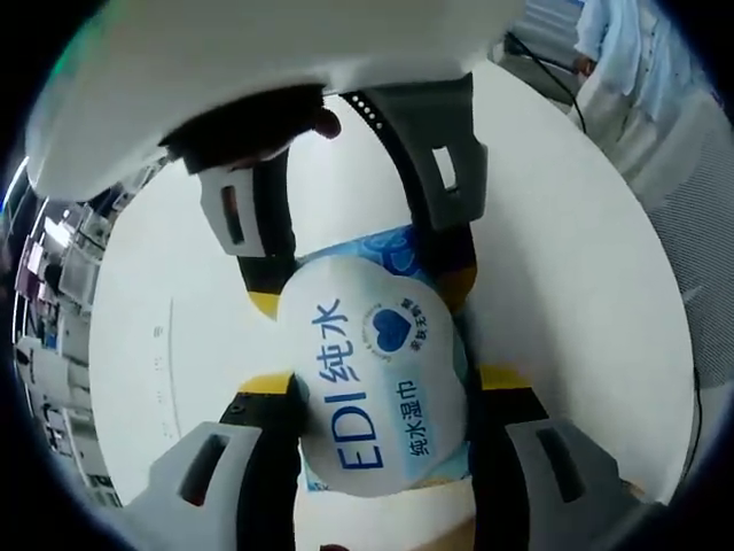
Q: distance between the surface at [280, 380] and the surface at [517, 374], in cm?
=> 10.1 centimeters
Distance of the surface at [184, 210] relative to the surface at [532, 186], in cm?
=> 45.3 centimeters
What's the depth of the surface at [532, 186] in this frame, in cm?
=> 17.9 centimeters
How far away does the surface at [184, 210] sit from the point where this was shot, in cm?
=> 28.3 centimeters
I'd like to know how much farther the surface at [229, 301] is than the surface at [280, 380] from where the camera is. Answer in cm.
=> 10.6 centimeters
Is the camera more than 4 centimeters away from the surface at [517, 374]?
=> Yes
